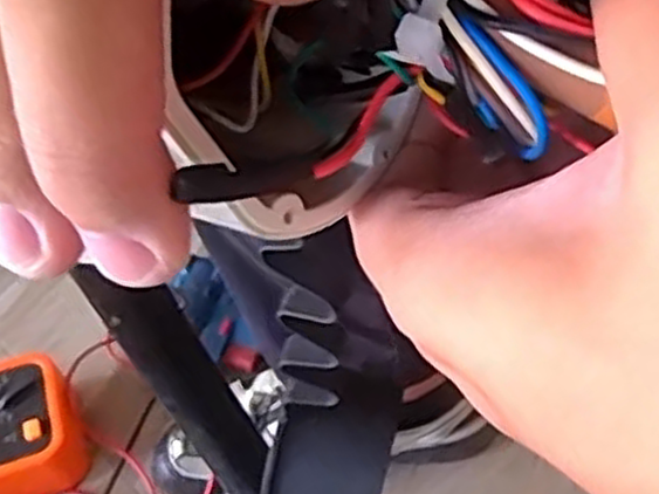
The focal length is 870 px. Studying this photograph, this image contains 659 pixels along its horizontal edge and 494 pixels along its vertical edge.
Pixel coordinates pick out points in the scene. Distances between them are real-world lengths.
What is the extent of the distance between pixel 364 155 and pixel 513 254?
0.065 m

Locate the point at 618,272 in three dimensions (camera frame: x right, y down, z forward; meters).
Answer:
(0.037, 0.003, 0.108)

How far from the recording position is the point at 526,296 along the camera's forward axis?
0.391 feet

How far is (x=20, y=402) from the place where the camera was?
72.8 centimetres

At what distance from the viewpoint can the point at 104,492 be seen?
715 millimetres

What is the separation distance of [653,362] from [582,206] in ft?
0.093

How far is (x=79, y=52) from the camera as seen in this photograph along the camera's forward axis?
110 millimetres

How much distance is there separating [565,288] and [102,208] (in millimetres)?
63

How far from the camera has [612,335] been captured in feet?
0.353

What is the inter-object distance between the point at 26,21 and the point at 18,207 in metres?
0.043

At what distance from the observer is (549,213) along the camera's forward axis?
0.125 m

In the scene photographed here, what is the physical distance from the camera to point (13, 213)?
14.6 cm

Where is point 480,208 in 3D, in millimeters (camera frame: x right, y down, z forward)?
(24, -6, 136)

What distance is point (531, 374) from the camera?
117 mm

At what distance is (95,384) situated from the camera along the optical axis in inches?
30.98

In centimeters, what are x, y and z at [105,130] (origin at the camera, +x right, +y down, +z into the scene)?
(-2.8, -1.5, 11.6)

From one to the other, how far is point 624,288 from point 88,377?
0.733 metres
